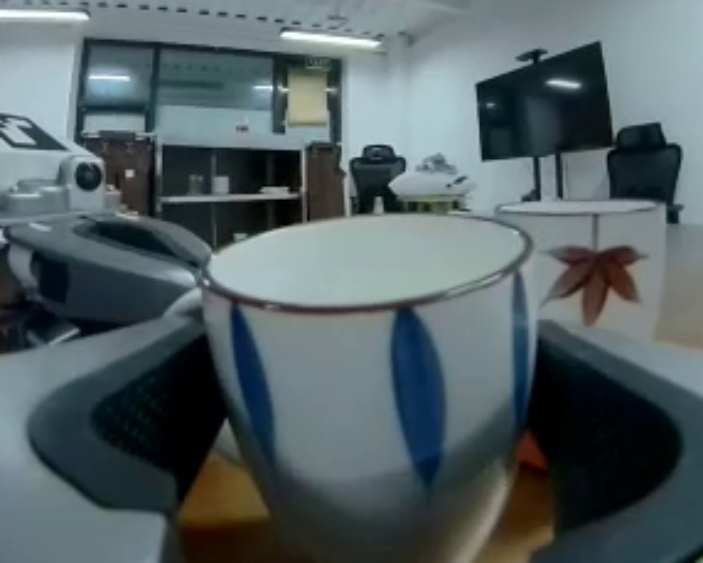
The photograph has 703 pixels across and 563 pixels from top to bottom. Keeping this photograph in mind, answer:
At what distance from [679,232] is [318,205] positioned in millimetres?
1710

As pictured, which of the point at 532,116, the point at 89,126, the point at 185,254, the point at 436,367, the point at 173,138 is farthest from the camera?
the point at 89,126

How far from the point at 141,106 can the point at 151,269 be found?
508.4 cm

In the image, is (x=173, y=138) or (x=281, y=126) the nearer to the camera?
(x=173, y=138)

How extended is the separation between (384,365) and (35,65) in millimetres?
5439

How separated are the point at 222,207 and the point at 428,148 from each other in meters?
2.915

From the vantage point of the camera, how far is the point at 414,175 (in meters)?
2.732

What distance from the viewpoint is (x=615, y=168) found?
198.4cm

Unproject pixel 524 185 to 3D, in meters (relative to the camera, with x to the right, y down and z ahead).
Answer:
(1.514, -0.764, 2.967)

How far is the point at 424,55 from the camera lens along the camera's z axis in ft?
13.220

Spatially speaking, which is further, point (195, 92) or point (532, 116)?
point (195, 92)

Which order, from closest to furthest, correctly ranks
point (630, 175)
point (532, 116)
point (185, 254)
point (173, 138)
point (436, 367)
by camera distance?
point (436, 367) → point (185, 254) → point (173, 138) → point (630, 175) → point (532, 116)

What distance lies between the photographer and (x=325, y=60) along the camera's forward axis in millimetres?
4259

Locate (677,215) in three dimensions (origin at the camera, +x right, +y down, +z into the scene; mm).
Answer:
(1789, -227, 1634)

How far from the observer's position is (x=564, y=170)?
253.9cm

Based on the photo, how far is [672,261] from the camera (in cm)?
42.3

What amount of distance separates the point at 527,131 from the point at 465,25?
1.825m

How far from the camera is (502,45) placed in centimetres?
283.8

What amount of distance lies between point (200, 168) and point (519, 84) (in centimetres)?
235.8

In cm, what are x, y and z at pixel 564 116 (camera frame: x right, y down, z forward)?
(144.3, -101.9, 208.0)

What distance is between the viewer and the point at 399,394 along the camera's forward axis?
6.5 cm

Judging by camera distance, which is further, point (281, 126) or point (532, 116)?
point (281, 126)

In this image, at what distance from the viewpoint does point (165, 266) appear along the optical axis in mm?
156
